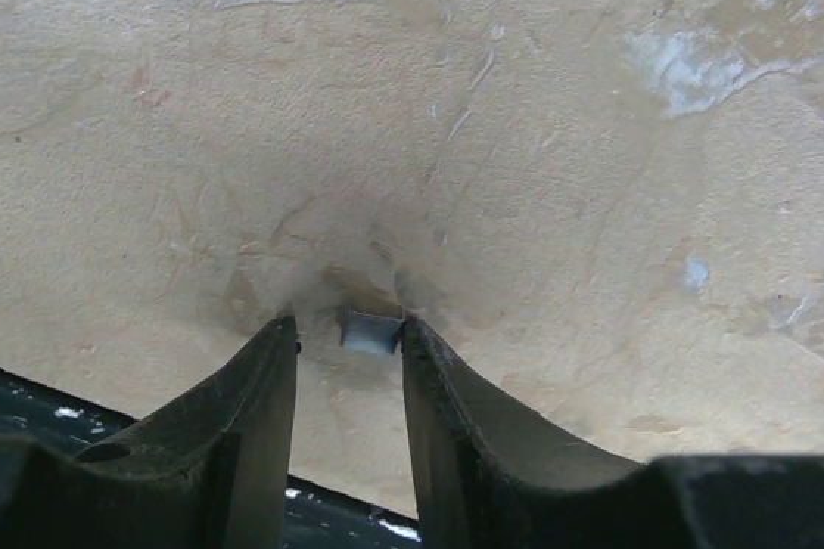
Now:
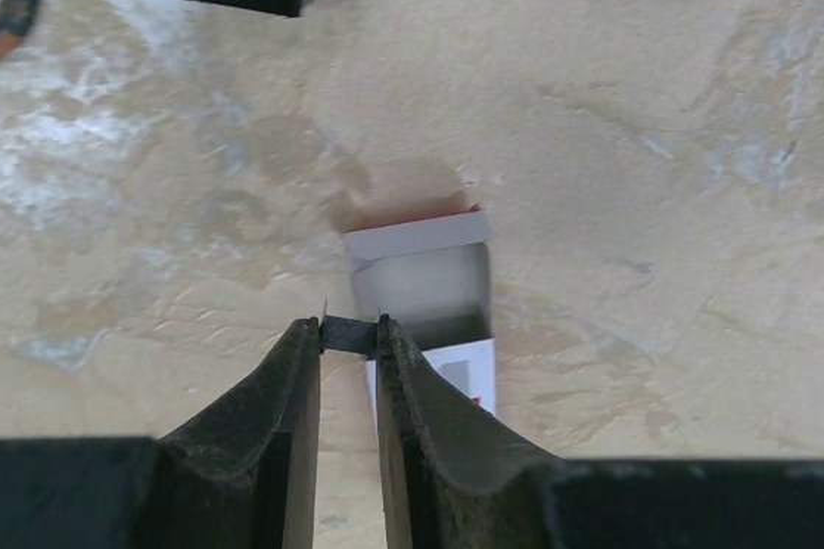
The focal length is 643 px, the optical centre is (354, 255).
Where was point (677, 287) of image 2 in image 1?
out of view
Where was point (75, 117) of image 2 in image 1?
out of view
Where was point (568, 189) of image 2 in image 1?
out of view
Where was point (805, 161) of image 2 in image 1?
out of view
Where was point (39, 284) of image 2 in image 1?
out of view
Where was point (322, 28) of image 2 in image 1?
out of view
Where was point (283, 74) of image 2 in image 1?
out of view
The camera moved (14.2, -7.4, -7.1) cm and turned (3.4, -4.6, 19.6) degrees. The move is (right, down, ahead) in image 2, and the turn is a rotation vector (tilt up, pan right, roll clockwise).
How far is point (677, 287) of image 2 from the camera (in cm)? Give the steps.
Match in image 1: out of view, so can't triangulate
Depth by eye ≈ 19.6 cm
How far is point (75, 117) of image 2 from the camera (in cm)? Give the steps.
Match in image 1: out of view, so can't triangulate
Depth by eye ≈ 15.1 cm
